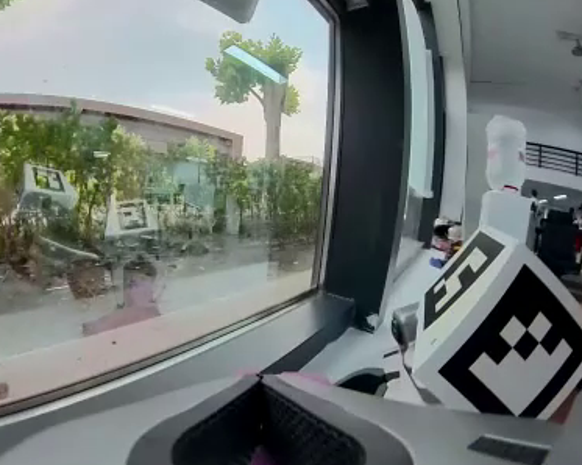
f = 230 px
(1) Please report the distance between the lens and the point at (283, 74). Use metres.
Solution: about 0.326 meters
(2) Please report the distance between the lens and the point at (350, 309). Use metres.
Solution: about 0.402 meters
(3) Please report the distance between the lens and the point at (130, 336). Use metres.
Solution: about 0.180 meters
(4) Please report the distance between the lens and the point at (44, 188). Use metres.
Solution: about 0.120 meters
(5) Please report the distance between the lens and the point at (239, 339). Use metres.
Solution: about 0.257 meters
